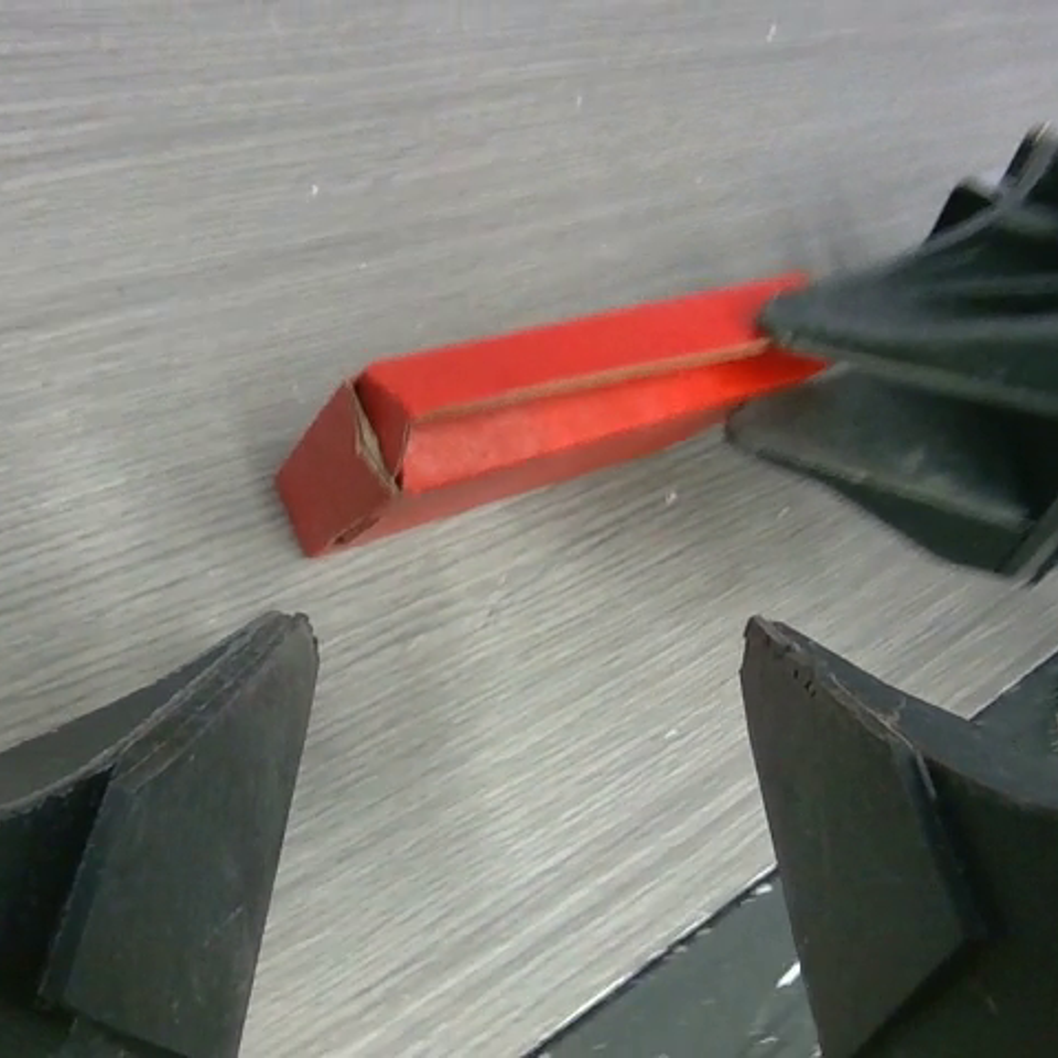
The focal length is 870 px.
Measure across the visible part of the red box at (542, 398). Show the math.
Actual span: about 12.5 cm
Endpoints: (275, 482), (757, 332)
Span in the image = sqrt((757 - 275)^2 + (482 - 332)^2) = 505 px
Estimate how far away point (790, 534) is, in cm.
31.4
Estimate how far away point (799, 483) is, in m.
0.320
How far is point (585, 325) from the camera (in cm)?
18.4
